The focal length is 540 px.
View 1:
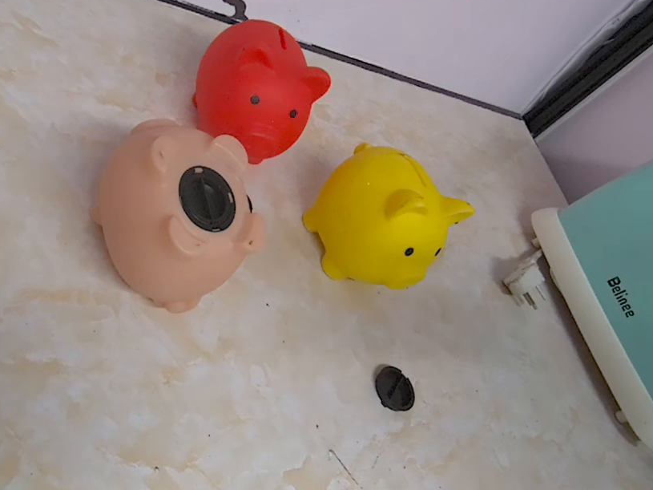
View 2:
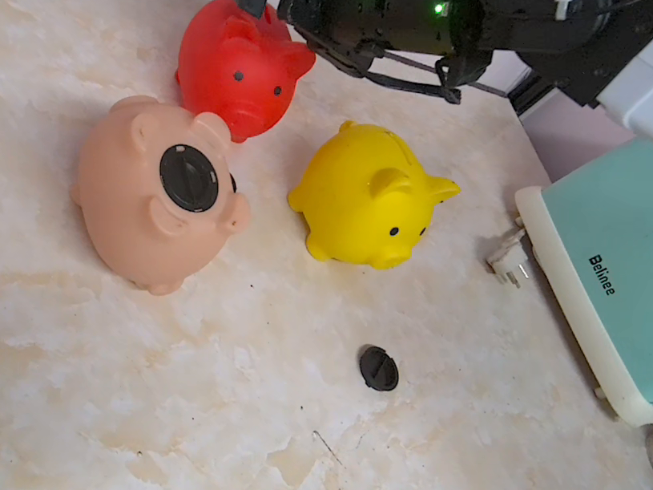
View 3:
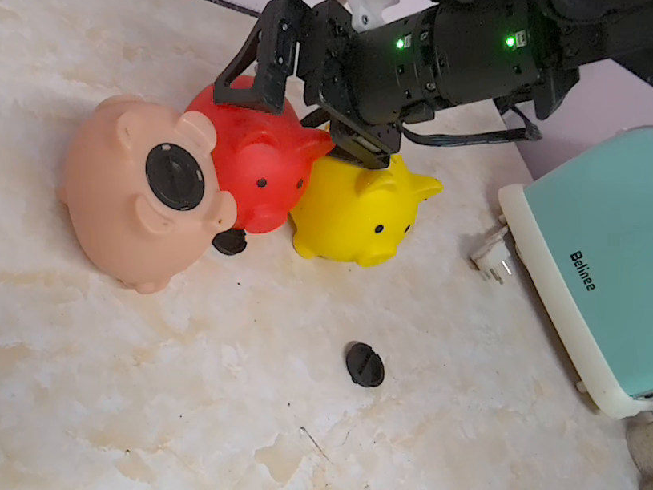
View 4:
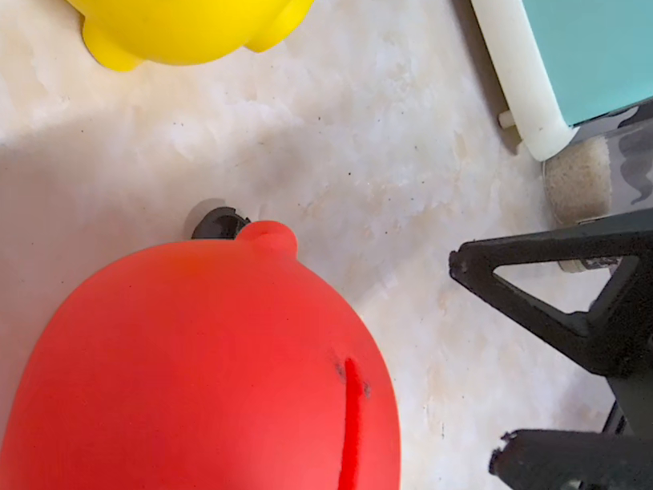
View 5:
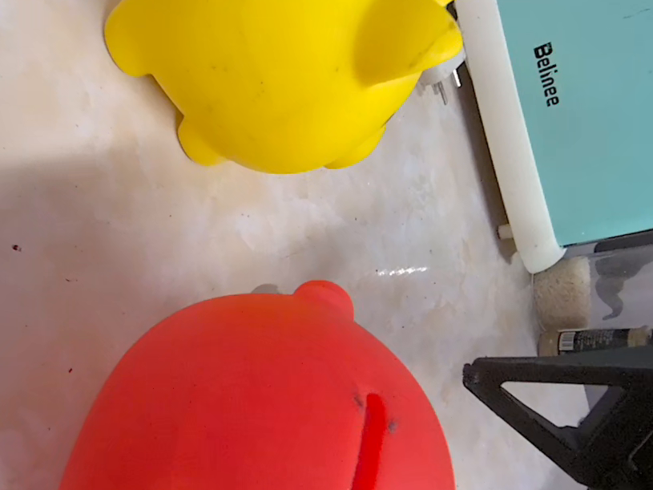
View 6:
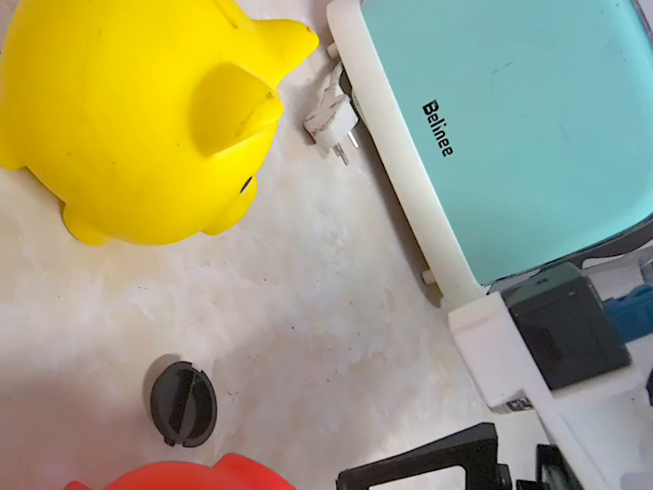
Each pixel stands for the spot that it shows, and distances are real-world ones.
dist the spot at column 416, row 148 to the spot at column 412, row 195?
3.6cm
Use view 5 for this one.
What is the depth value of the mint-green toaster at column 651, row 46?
45.5cm
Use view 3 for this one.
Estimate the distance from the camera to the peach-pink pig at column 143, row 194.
30.8cm
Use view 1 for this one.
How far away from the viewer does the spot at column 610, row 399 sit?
68.0cm
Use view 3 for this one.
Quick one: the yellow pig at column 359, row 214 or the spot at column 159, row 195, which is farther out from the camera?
The yellow pig at column 359, row 214
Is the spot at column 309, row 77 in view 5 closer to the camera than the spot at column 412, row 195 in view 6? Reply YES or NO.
YES
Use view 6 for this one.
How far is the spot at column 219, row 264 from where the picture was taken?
30.4cm
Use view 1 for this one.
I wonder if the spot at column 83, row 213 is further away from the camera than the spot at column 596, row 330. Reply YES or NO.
NO
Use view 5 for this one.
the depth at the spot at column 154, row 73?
20.7cm
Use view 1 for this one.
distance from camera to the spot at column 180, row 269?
32.7cm
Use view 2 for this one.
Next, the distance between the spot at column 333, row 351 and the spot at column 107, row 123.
25.7cm
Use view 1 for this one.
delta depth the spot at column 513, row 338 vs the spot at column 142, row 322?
26.4cm
